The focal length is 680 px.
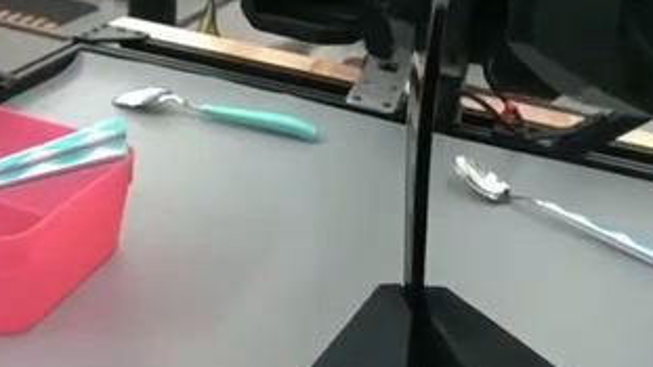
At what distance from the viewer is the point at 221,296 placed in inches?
16.29

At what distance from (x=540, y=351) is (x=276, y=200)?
22.2cm

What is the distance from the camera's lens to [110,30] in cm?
76.3

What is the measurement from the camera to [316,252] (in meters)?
0.47

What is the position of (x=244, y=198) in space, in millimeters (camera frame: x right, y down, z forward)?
(-61, 11, 519)

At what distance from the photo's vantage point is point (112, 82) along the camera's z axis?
67.4cm

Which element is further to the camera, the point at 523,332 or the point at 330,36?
the point at 523,332

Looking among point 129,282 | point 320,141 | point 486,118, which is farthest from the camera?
point 486,118

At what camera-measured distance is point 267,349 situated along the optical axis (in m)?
0.38

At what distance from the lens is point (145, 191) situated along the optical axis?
509mm

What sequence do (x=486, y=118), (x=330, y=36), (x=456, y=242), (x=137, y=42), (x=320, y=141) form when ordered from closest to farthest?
(x=330, y=36)
(x=456, y=242)
(x=320, y=141)
(x=486, y=118)
(x=137, y=42)

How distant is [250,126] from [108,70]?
17.5 centimetres

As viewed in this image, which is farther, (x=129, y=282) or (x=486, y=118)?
(x=486, y=118)

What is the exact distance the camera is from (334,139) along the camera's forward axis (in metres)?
0.63

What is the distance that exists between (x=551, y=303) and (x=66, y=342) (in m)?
0.30

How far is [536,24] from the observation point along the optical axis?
113 millimetres

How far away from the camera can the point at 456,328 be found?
8.6cm

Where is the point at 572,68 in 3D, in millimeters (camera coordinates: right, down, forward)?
(47, -22, 129)

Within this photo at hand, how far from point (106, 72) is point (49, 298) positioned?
0.37m

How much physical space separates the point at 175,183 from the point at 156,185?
0.048 feet

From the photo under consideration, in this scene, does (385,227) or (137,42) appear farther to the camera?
(137,42)

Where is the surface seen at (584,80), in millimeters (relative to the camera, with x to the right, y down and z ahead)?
(52, -21, 136)

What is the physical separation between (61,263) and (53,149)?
0.08 m
